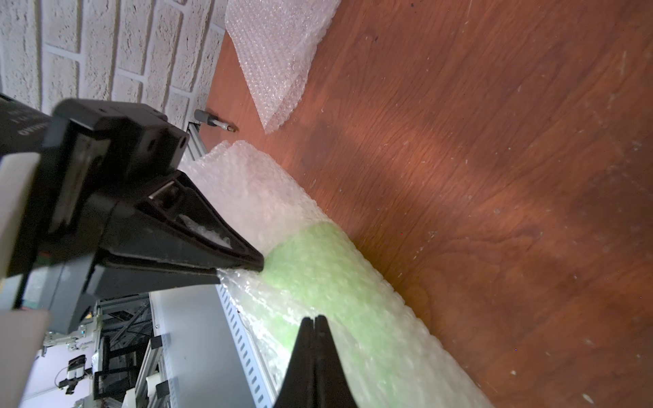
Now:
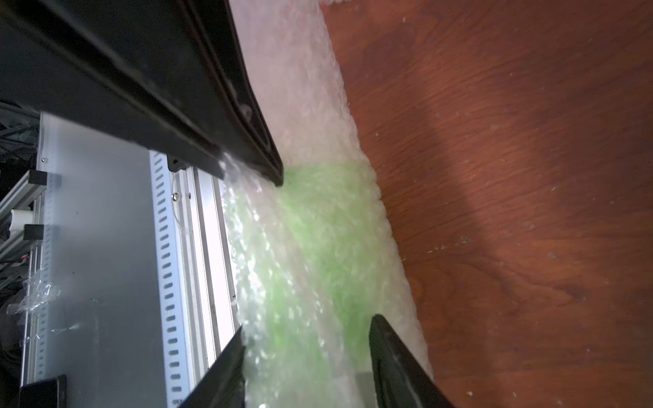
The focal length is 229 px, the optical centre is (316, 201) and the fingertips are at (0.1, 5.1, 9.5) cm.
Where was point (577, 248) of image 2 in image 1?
[510, 195]
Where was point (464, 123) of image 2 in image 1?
[386, 151]
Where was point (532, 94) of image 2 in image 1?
[415, 109]
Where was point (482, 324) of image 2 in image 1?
[484, 299]
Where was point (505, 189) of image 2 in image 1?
[437, 180]
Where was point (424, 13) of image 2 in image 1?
[331, 100]
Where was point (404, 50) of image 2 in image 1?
[330, 128]
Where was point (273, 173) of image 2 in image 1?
[253, 265]
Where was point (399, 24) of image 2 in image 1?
[321, 115]
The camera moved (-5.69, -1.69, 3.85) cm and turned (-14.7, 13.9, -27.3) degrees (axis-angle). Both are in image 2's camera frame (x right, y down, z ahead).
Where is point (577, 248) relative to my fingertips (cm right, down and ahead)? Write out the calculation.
In image 1: (510, 195)
Lens distortion: small
With the camera's turn undone = (510, 195) rotated by (14.7, -13.9, 27.3) degrees = (427, 208)
Shift in x = 427 - 577 = -150 px
Pixels from centre = 427 - 316 = 111 px
Depth = (focal length * move right - pixels from centre * move ahead) / shift = (229 * (-5.69) - 111 * 3.85) / (-150) = (-1303.01 - 427.35) / (-150) = -1730.36 / (-150) = 11.5 cm
Right of the camera ~ 13.2 cm
Down from the camera ~ 2.2 cm
From the fingertips = (right, down, depth) - fingertips = (13.2, 2.2, 11.5) - (0.1, 5.1, 9.5) = (13.1, -2.9, 2.0) cm
Between the fingers? no
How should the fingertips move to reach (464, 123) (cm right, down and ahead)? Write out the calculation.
In image 1: (386, 151)
Lens distortion: small
With the camera's turn undone = (386, 151) rotated by (14.7, -13.9, 27.3) degrees = (362, 118)
Shift in x = 362 - 464 = -102 px
Pixels from centre = 362 - 316 = 46 px
Depth = (focal length * move right - pixels from centre * move ahead) / shift = (229 * (-5.69) - 46 * 3.85) / (-102) = (-1303.01 - 177.1) / (-102) = -1480.11 / (-102) = 14.5 cm
Right of the camera ~ 9.4 cm
Down from the camera ~ -4.6 cm
From the fingertips = (right, down, depth) - fingertips = (9.4, -4.6, 14.5) - (0.1, 5.1, 9.5) = (9.3, -9.7, 5.0) cm
Between the fingers? no
